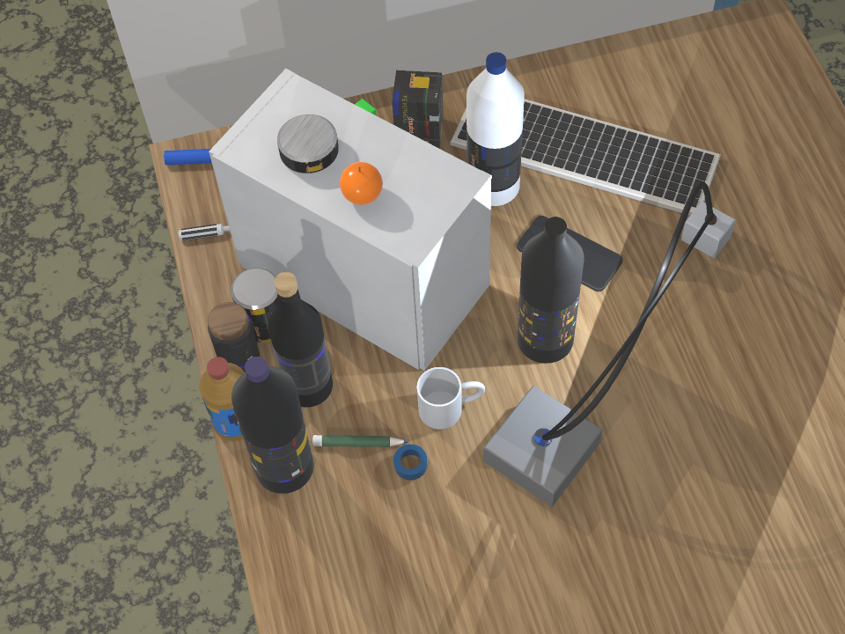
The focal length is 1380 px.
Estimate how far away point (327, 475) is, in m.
2.040
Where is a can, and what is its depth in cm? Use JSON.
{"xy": [256, 298], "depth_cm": 207.0}
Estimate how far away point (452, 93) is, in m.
2.400
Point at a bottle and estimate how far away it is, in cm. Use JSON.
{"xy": [495, 127], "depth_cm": 209.7}
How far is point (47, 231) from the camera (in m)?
3.324
